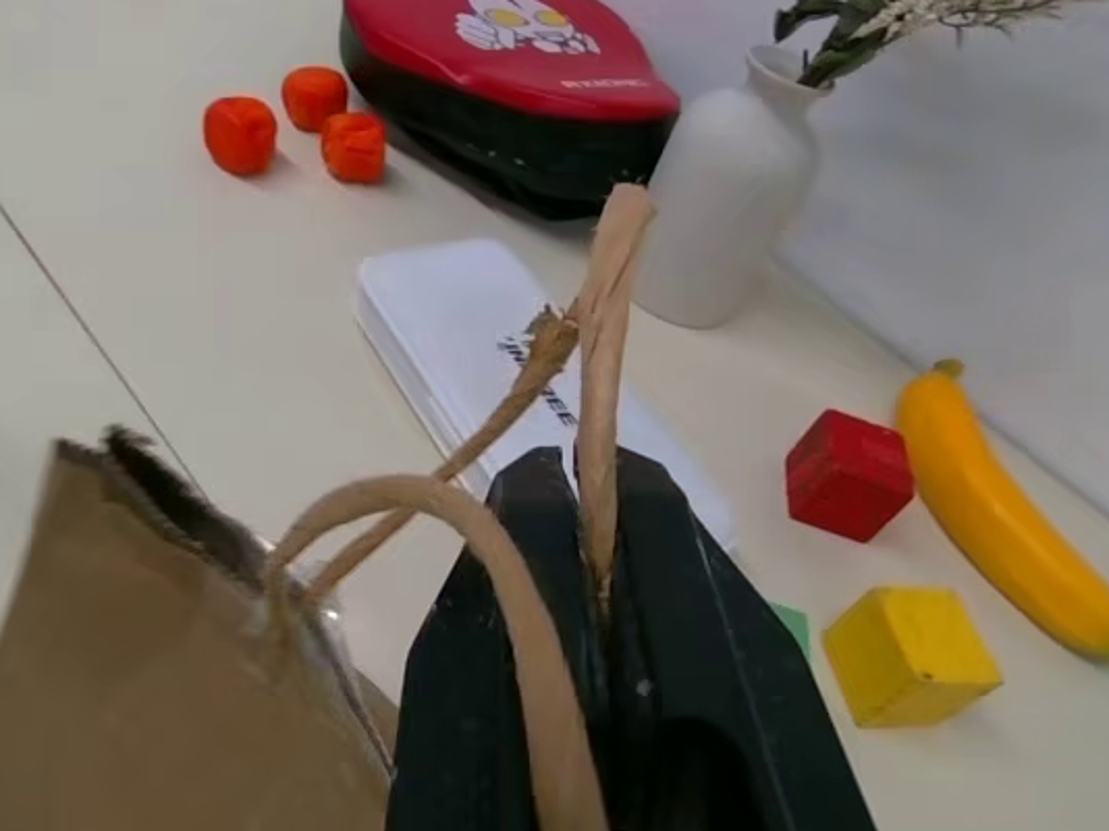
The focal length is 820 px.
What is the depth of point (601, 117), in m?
0.462
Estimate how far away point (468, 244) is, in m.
0.431
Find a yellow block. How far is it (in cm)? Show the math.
Position in the image: (908, 657)
Opposite edges: (874, 588), (940, 720)
Apparent size = √((940 - 874)² + (720 - 588)²) = 148 px
True size ≈ 6.0 cm
Depth = focal length × true size / apparent size = 820 × 6.0 / 148 = 33.2 cm
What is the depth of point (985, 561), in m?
0.411
